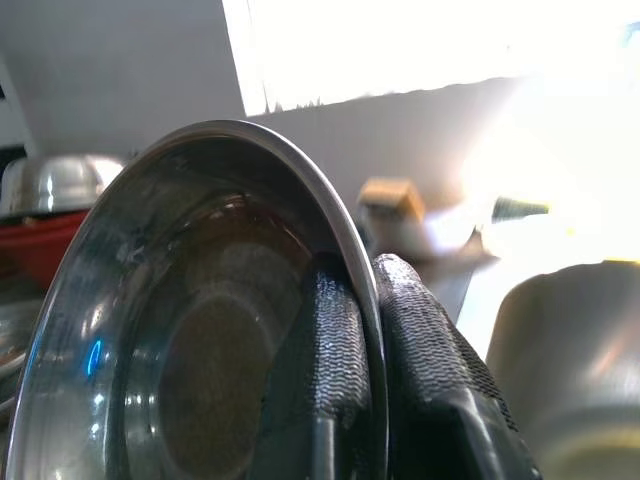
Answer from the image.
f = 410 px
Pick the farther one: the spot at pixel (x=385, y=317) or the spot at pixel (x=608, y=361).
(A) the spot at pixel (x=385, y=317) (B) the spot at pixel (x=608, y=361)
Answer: B
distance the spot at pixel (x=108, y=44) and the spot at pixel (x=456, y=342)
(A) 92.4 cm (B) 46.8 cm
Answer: A
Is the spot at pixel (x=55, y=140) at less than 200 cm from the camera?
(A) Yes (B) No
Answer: A
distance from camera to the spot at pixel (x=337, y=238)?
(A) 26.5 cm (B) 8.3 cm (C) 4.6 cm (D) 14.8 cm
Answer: B
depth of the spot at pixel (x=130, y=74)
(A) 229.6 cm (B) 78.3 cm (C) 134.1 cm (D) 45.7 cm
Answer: B
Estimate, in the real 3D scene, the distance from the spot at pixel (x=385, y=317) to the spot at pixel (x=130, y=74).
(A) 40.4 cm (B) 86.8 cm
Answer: B
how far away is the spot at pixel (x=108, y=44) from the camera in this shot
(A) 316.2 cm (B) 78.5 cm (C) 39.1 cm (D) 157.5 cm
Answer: B
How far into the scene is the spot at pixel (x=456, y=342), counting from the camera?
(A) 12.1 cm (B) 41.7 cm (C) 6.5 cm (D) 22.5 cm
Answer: C
